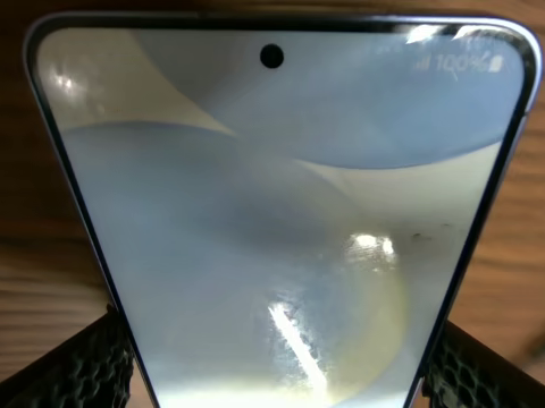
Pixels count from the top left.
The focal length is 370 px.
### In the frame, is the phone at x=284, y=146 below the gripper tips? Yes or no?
no

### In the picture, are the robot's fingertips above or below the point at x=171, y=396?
above

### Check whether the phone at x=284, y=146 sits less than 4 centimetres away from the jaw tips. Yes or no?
no

